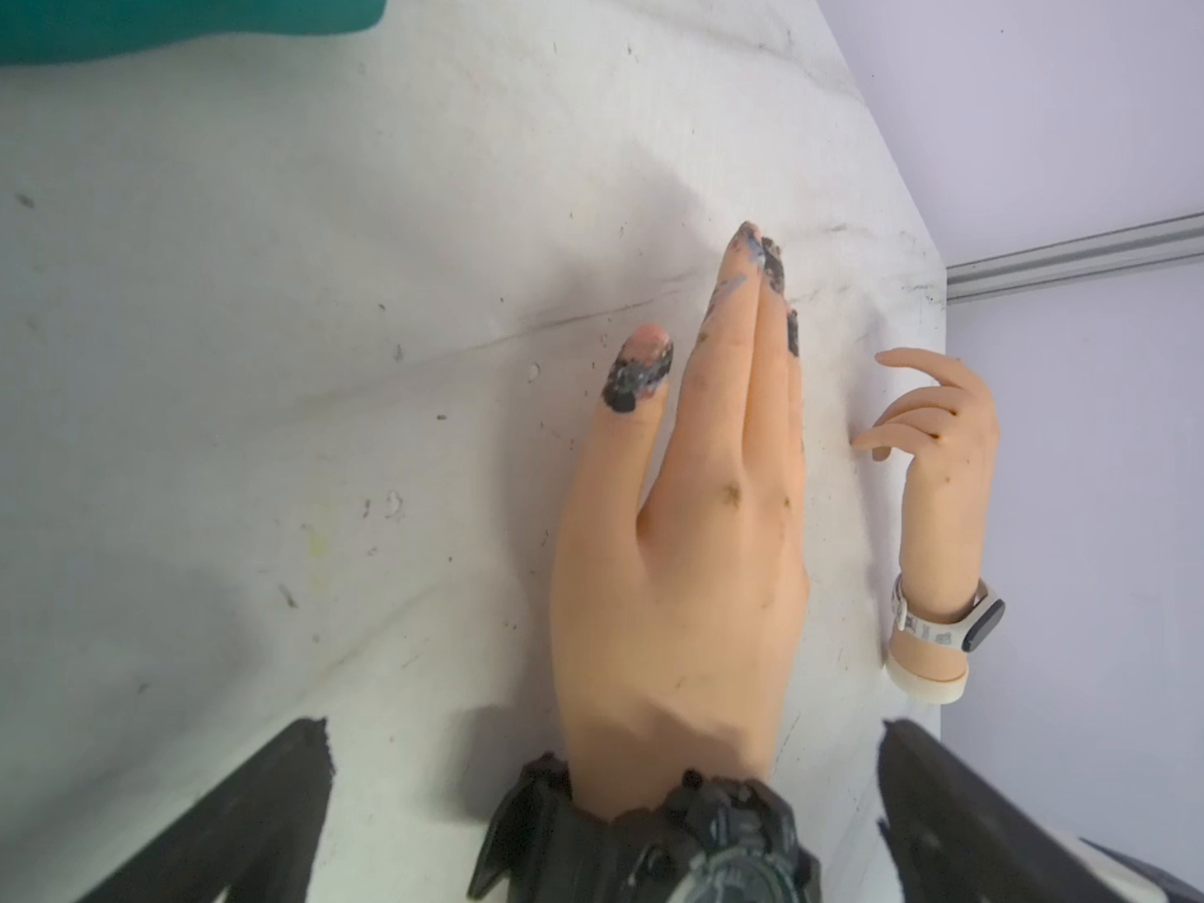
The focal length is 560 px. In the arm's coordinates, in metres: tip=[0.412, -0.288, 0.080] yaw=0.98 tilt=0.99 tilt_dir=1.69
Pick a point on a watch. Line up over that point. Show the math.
Watch: pixel (686, 867)
Where the gripper would land: (424, 681)
Offset right in the image ≈ 0.028 m
Offset up in the image ≈ -0.032 m
Image right, in the arm's axes = (cos(yaw), sin(yaw)) = (cos(0.98), sin(0.98)) = (0.557, 0.830)
Image up, in the arm's axes = (-sin(yaw), cos(yaw)) = (-0.830, 0.557)
Move = offset right * image right + offset up * image up = 0.028 * (0.557, 0.830) + (-0.032) * (-0.830, 0.557) = (0.042, 0.005) m
Goal = tip + move = (0.412, -0.288) + (0.042, 0.005) = (0.454, -0.283) m
Distance to move = sqrt(0.042^2 + 0.005^2) = 0.042 m
Lined up already (within 0.02 m)? 0.042 >= 0.02, so no
